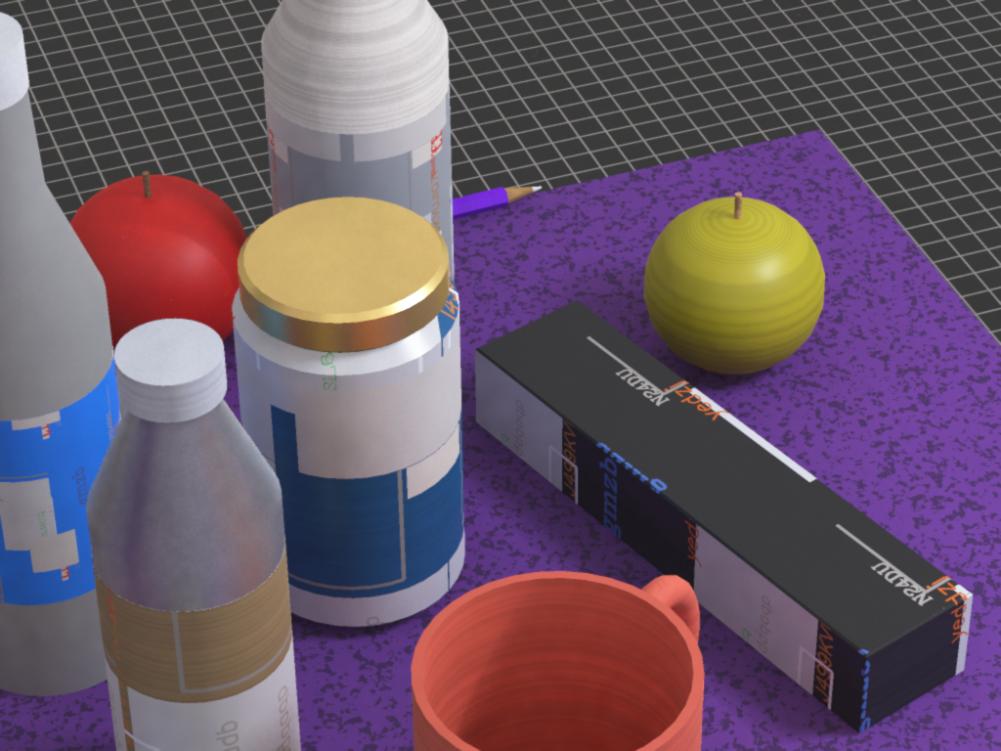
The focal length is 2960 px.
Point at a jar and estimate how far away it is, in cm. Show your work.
Location: (356, 404)
Endpoints: (342, 198), (354, 626)
Span in the image = √((354 − 342)² + (626 − 198)²) = 428 px
Actual span ≈ 14.2 cm
Distance from the camera = focal length × actual span ÷ span in the image = 2960 × 14.2 ÷ 428 = 98.2 cm
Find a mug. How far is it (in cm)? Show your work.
Location: (561, 667)
Endpoints: (413, 661), (702, 661)
Span in the image = 702 − 413 = 289 px
Actual span ≈ 8.2 cm
Distance from the camera = focal length × actual span ÷ span in the image = 2960 × 8.2 ÷ 289 = 84.0 cm
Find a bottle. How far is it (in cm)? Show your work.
Location: (190, 558)
Endpoints: (91, 546), (284, 530)
Span in the image = √((284 − 91)² + (546 − 530)²) = 194 px
Actual span ≈ 5.5 cm
Distance from the camera = focal length × actual span ÷ span in the image = 2960 × 5.5 ÷ 194 = 83.9 cm
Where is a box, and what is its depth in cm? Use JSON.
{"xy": [724, 514], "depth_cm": 97.2}
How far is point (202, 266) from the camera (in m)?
1.056
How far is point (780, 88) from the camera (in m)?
2.473
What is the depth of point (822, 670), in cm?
94.3
